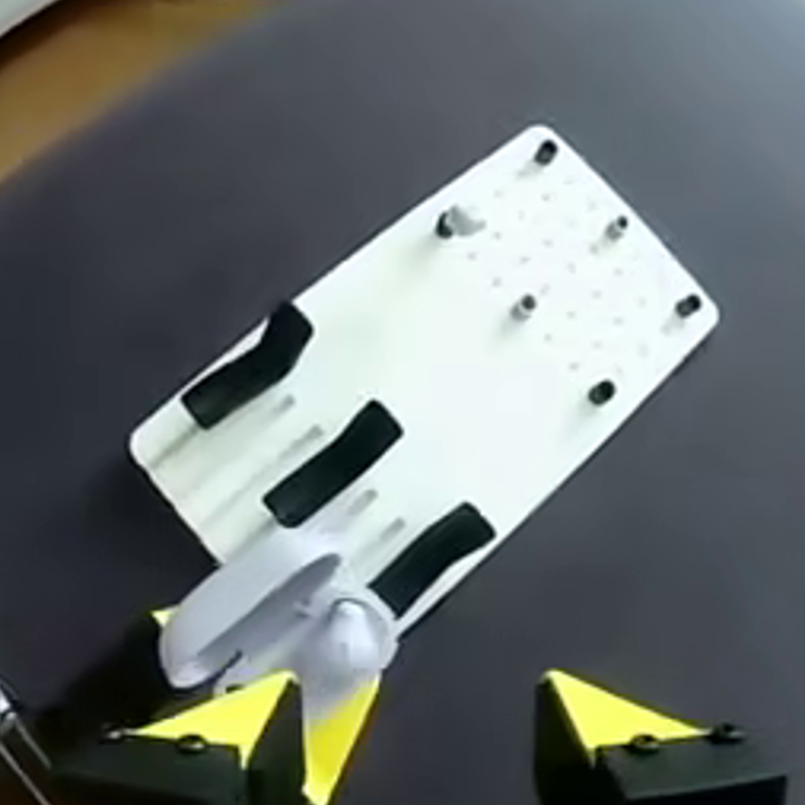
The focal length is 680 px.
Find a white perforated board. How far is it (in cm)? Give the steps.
Pixel: (421, 335)
Endpoints: (329, 273), (534, 508)
Size in pixels = sqrt((534 - 329)^2 + (508 - 273)^2) = 312 px
Real size ≈ 15.8 cm
Depth = focal length * real size / size in pixels = 680 * 15.8 / 312 = 34.4 cm
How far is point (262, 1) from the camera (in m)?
1.189
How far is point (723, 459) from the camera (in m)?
0.361
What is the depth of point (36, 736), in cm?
14.0
